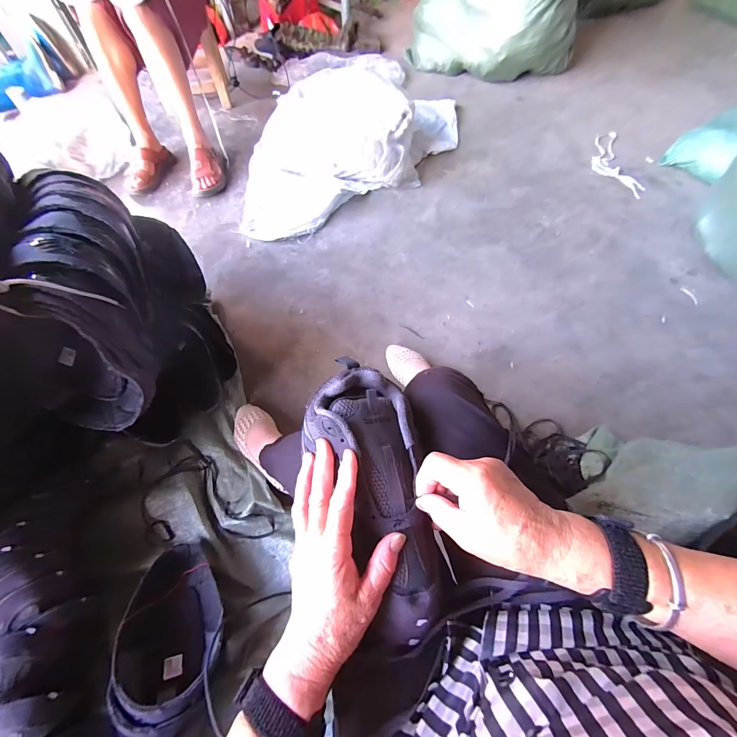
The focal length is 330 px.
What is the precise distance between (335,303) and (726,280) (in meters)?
1.190

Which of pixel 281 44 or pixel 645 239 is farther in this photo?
pixel 281 44

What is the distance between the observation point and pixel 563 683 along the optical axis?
21.7cm

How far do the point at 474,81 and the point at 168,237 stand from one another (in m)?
1.759

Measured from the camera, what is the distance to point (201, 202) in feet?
3.897

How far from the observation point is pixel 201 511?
2.247 ft

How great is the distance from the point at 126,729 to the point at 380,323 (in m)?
0.865

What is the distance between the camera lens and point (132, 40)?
3.291 ft

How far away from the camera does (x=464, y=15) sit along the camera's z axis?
4.838 ft

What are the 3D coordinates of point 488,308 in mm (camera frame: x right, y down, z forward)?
(348, -174, 956)

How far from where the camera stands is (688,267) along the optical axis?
3.482 ft

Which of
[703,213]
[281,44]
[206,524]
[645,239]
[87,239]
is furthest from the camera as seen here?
[281,44]

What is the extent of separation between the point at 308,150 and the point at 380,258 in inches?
21.61

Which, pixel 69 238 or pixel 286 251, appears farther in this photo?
pixel 286 251

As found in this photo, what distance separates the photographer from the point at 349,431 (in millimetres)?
302

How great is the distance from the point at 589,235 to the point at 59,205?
54.27 inches

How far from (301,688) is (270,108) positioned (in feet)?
6.455

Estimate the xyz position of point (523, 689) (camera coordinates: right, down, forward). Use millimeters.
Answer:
(104, 216, 221)

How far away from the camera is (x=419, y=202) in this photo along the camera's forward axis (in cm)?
119.0

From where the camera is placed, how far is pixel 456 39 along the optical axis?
1551mm

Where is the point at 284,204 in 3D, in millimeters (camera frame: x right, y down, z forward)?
(-290, -568, 1141)

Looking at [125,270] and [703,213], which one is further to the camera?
[703,213]

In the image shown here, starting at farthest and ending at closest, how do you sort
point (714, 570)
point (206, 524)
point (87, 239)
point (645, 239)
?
point (645, 239) → point (206, 524) → point (87, 239) → point (714, 570)
